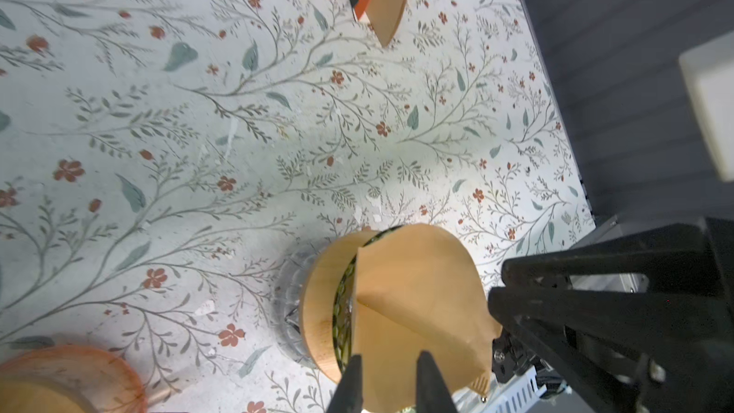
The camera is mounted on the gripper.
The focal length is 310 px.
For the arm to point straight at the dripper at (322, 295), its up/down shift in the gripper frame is 58 mm down.
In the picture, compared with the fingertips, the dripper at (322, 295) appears higher.
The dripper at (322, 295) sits 116 mm from the gripper's fingertips.
